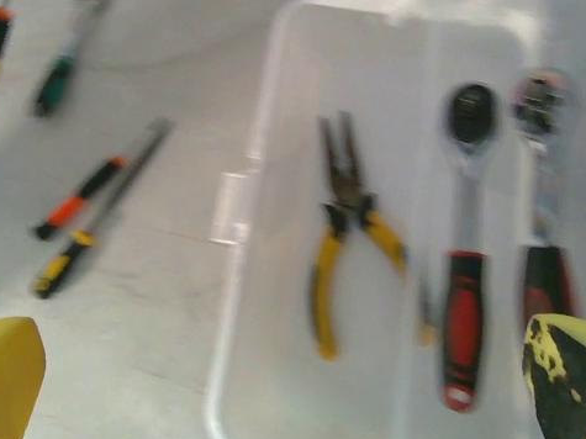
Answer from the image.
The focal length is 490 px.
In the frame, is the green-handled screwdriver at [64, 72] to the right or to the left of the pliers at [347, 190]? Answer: Left.
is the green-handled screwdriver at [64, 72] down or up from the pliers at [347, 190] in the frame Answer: Up.
